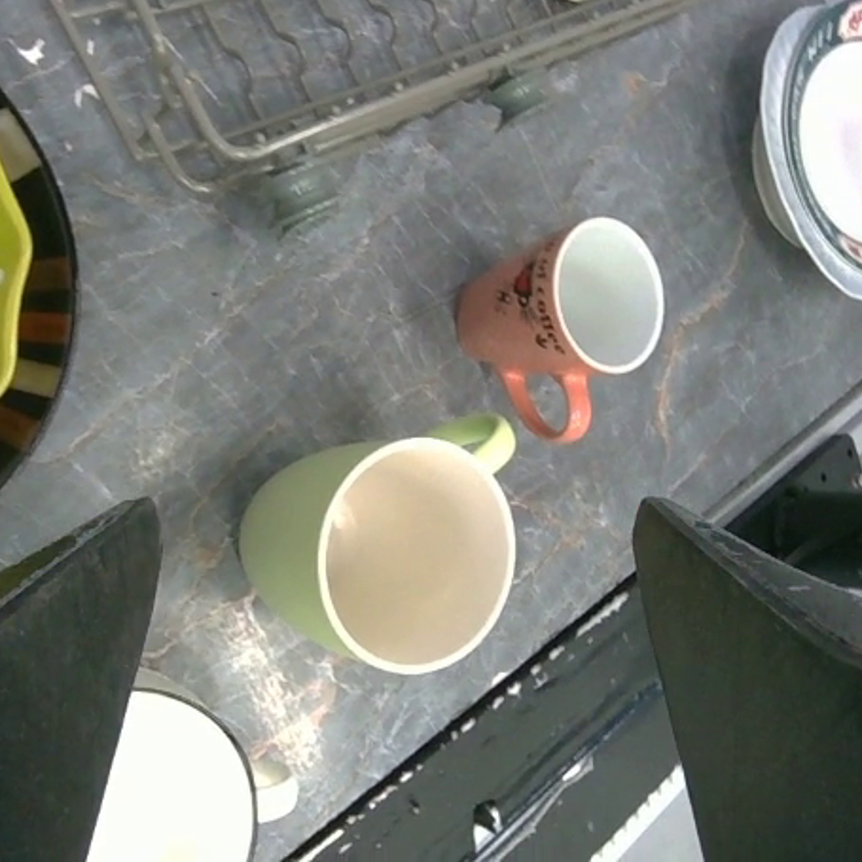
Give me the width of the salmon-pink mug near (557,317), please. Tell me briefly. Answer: It's about 9.0 cm across.
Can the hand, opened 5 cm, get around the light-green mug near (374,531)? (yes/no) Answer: No.
